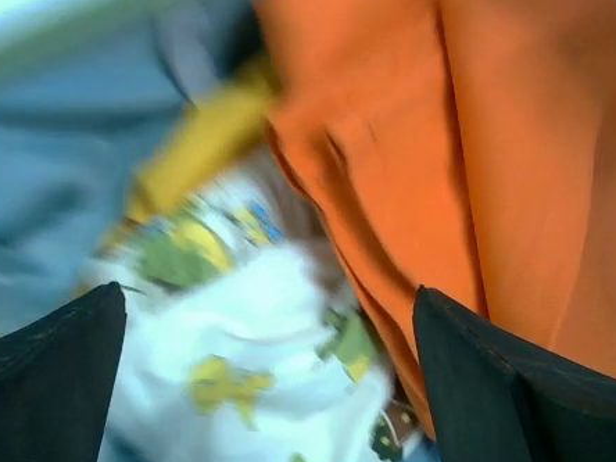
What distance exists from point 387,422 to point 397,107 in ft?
0.534

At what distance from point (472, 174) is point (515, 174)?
21 mm

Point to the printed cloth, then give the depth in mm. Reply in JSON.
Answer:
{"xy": [251, 385], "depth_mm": 247}

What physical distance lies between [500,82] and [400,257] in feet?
0.358

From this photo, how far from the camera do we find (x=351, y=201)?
0.257 m

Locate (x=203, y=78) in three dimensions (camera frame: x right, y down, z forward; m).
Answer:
(-0.054, -0.079, 0.279)

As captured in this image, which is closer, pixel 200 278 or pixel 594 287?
pixel 200 278

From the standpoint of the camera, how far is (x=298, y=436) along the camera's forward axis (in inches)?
10.06

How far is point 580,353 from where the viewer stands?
299 millimetres

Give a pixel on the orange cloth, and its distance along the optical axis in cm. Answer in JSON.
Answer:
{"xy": [527, 164], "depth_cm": 27.5}

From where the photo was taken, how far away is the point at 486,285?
0.266 metres

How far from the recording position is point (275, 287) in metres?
0.261

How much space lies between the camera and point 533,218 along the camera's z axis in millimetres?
267

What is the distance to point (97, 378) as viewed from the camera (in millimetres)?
124

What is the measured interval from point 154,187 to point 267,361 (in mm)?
98

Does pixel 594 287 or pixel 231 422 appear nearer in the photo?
pixel 231 422

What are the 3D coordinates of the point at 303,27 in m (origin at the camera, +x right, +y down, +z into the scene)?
(-0.002, -0.095, 0.253)

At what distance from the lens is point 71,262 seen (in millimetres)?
256
